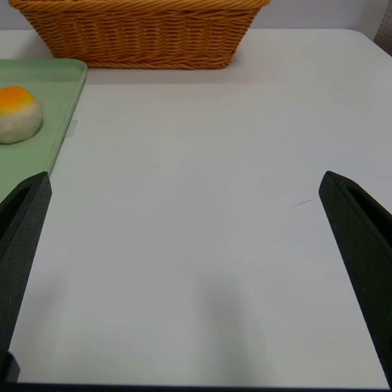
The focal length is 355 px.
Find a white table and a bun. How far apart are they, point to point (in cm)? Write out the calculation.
White table: at (215, 163), depth ≈ 31.0 cm
Bun: at (8, 113), depth ≈ 31.1 cm
Gap in the image plane ≈ 18.8 cm
Depth gap = 31.1 - 31.0 = 0.1 cm
Straight-line distance = sqrt(gap in the image plane^2 + depth gap^2) = sqrt(18.8^2 + 0.1^2) = 18.8 cm
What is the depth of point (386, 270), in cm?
8.0
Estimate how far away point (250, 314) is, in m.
0.204
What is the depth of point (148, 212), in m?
0.265
